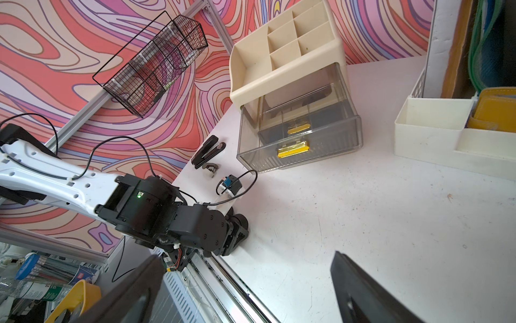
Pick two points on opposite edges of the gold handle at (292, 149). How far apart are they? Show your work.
True size ≈ 4.9 cm
Edge pixels: (277, 154), (308, 145)
Size in pixels = √((308 − 277)² + (154 − 145)²) = 32 px
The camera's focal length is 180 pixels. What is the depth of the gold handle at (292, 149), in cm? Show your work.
Depth = focal length × true size / size in pixels = 180 × 4.9 / 32 = 27.6 cm
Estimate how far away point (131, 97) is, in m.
0.64
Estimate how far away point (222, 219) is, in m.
0.31
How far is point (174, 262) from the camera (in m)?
0.51
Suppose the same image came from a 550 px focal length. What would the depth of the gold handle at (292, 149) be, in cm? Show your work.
Depth = focal length × true size / size in pixels = 550 × 4.9 / 32 = 84.2 cm
